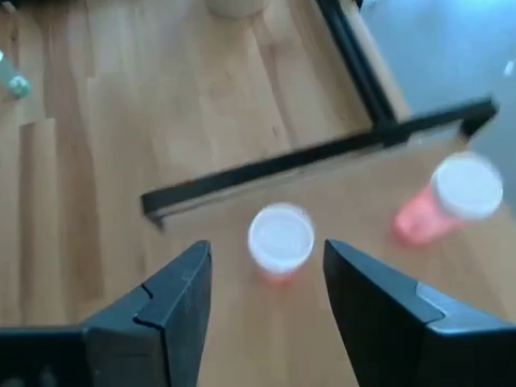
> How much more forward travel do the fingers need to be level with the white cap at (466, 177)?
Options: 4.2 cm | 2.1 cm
4.2 cm
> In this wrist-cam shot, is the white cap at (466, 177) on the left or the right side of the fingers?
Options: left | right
right
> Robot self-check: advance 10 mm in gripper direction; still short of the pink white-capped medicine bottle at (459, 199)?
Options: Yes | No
Yes
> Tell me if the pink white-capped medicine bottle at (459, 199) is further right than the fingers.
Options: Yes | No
Yes
